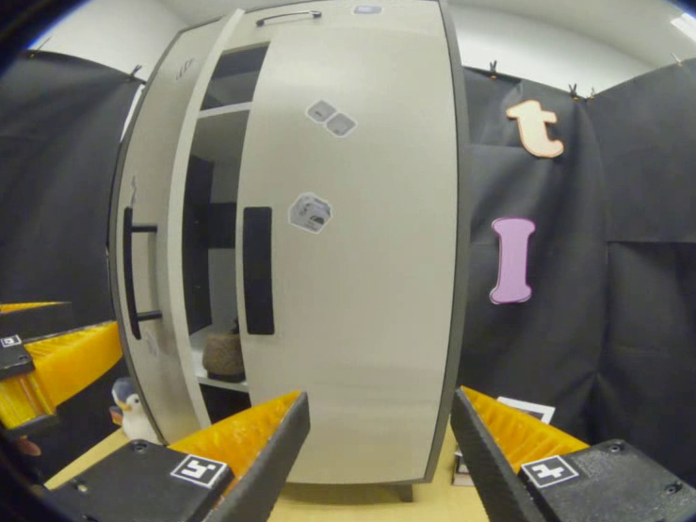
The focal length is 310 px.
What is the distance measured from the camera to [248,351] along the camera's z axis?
0.356 m

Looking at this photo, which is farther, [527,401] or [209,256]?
[527,401]

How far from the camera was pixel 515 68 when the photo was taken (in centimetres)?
76.7

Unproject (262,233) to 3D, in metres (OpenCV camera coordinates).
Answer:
(-0.095, -0.035, 0.323)

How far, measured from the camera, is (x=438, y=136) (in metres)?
0.322

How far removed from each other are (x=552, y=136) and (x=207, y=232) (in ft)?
3.546

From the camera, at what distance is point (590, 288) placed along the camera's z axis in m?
0.754

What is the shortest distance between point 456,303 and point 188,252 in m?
0.554

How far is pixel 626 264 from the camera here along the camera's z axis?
632 millimetres

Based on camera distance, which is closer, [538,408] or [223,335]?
[223,335]

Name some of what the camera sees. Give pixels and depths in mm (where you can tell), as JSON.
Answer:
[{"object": "brown fuzzy shoe", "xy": [224, 355], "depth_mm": 396}, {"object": "penguin toy", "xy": [129, 411]}]

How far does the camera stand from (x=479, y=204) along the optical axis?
2.814 feet

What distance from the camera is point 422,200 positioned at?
0.331 m

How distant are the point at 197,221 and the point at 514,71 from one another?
1.183 metres

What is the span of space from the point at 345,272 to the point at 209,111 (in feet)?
1.180

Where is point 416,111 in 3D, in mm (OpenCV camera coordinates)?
(79, -209, 320)

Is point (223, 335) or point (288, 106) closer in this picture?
point (288, 106)

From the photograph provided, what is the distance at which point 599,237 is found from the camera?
2.384ft
